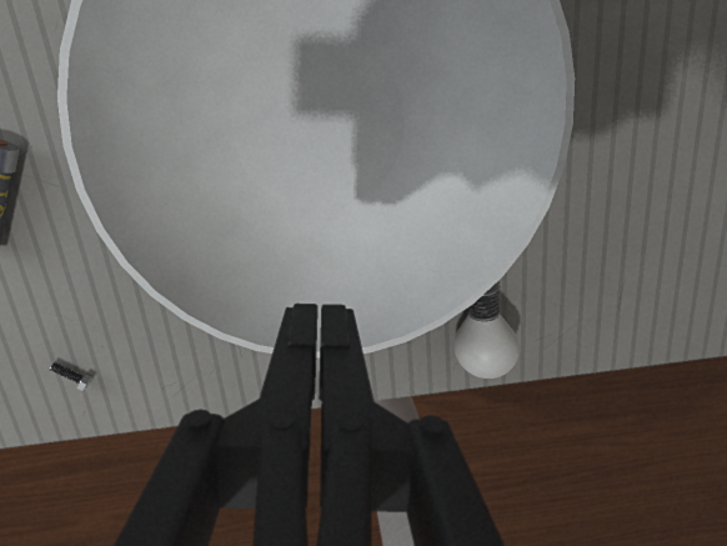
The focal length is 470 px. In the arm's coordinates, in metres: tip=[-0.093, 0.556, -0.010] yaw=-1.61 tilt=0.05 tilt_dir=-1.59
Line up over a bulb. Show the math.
Bulb: at (486, 339)
Spot straight below the gripper: (312, 240)
Gap right in the picture ≈ 0.082 m
Gap up in the picture ≈ -0.041 m
Picture right, in the arm's axes = (cos(yaw), sin(yaw)) = (cos(-1.61), sin(-1.61)) = (-0.039, -0.999)
Picture up, in the arm's axes = (-sin(yaw), cos(yaw)) = (0.999, -0.039)
Move = gap right · picture right + gap up · picture up = 0.082 · (-0.039, -0.999) + (-0.041) · (0.999, -0.039) = (-0.044, -0.080) m
Goal = tip + move = (-0.093, 0.556) + (-0.044, -0.080) = (-0.137, 0.476) m
Length of the move = √((-0.044)² + (-0.080)²) = 0.091 m
Lined up before the move (within 0.02 m)? 0.091 ≥ 0.02, so no
